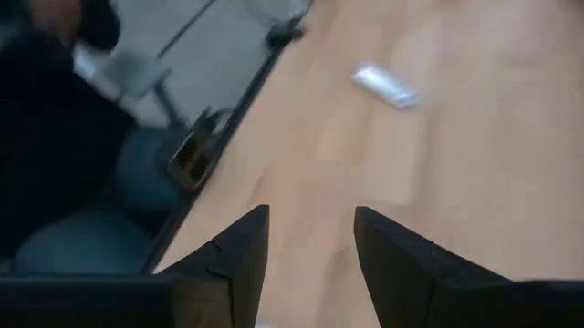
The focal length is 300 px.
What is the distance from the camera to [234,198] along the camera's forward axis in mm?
284

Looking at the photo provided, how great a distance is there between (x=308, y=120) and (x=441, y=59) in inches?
6.45

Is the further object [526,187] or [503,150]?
[503,150]

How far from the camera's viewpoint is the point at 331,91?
1.119 feet

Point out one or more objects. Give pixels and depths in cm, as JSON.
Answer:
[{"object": "tube", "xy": [386, 87], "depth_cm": 30.9}]

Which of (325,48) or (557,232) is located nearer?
(557,232)

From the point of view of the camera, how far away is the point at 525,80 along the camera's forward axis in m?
0.281

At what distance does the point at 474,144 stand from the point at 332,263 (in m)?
0.161

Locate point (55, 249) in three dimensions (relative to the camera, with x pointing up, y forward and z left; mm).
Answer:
(-93, 327, 261)

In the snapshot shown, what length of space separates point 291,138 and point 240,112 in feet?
0.278

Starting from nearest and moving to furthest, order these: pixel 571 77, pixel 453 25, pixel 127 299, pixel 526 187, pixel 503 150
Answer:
1. pixel 127 299
2. pixel 526 187
3. pixel 503 150
4. pixel 571 77
5. pixel 453 25

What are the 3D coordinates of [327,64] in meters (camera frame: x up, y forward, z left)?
(0.128, 0.374, -0.048)

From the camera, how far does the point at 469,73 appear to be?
12.00 inches

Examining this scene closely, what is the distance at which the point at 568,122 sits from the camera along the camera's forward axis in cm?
24.5

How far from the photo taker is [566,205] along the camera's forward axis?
0.679 ft

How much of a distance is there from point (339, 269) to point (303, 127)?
0.155 m

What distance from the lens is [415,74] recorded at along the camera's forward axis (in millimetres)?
324

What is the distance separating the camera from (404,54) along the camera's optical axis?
0.349 metres
